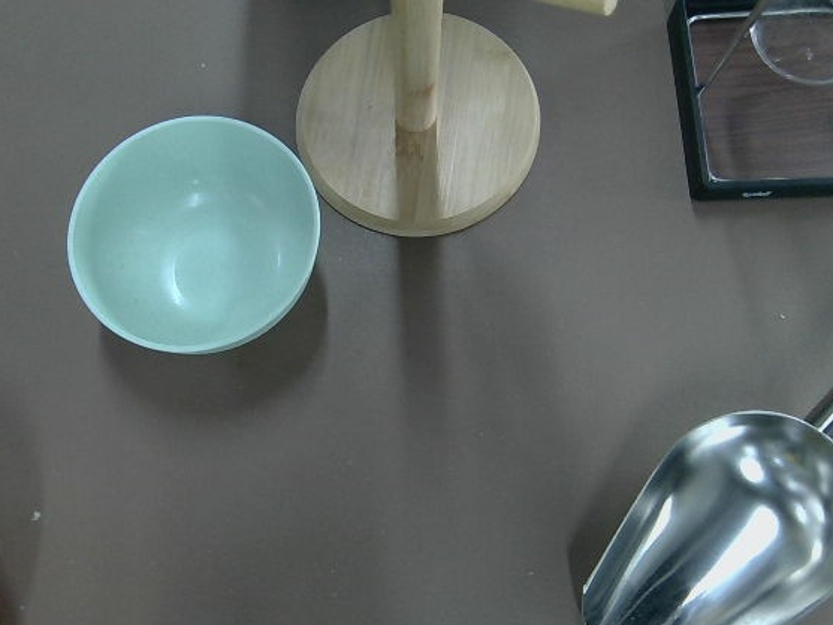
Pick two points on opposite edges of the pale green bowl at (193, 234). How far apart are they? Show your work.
Real size ≈ 13.3 cm
Edge pixels: (68, 234), (319, 234)
Size in pixels = 319 - 68 = 251 px
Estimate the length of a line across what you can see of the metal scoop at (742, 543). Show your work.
Real size ≈ 10.0 cm
Edge pixels: (671, 448), (799, 618)
Size in pixels = √((799 - 671)² + (618 - 448)²) = 213 px
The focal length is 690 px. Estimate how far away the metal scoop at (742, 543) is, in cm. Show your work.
Distance from the camera = focal length × real size / size in pixels = 690 × 10.0 / 213 = 32.4 cm
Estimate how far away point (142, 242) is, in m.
0.40
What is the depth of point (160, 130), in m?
0.38
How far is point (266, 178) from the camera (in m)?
0.39
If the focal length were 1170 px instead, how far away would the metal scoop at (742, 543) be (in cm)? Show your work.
Distance from the camera = focal length × real size / size in pixels = 1170 × 10.0 / 213 = 54.9 cm
